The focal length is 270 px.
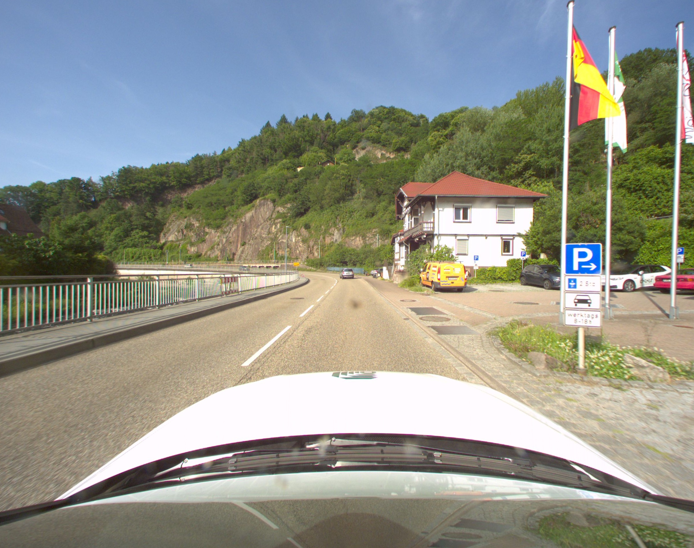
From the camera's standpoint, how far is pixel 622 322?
23.3 feet

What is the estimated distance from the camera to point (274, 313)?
10166 mm

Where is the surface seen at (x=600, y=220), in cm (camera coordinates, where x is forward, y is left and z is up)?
(1770, -1692, 350)

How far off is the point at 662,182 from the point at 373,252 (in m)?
44.2

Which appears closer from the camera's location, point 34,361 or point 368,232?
point 34,361

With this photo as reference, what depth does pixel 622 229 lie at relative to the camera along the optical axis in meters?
17.4

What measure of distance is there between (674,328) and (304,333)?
891 cm

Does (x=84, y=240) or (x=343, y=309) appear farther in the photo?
(x=84, y=240)

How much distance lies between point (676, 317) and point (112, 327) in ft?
48.3

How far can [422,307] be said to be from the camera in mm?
10663

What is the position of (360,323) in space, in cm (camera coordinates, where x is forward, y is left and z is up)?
(790, -42, -143)

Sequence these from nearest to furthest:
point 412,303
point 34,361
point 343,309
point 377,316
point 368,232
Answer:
point 34,361, point 377,316, point 343,309, point 412,303, point 368,232

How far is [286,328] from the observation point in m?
7.42

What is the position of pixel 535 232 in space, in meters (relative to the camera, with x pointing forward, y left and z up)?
(22.71, -16.11, 3.51)

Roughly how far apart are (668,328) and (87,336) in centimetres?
1298

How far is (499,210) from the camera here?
76.5 feet

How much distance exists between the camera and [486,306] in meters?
10.6

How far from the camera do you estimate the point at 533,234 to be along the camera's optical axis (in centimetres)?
2321

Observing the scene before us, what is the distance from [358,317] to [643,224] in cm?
2136

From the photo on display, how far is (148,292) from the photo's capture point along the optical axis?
30.1 ft

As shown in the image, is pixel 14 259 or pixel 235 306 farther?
pixel 14 259

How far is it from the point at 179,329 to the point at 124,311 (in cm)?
216

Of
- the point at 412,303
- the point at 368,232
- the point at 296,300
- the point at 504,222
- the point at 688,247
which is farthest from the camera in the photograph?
the point at 368,232
